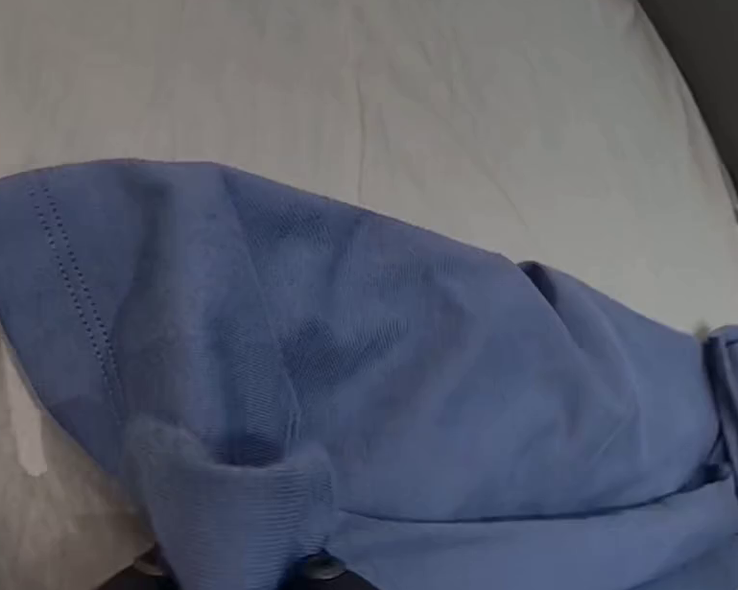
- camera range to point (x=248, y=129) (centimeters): 17.3
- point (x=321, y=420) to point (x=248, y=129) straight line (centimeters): 9.8
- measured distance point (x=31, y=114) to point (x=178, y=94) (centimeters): 4.9
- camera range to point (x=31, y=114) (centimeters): 12.4
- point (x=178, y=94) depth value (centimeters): 15.9
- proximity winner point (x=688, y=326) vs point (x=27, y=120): point (x=27, y=120)
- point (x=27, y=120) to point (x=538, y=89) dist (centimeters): 33.2
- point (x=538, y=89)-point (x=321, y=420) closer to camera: point (x=321, y=420)
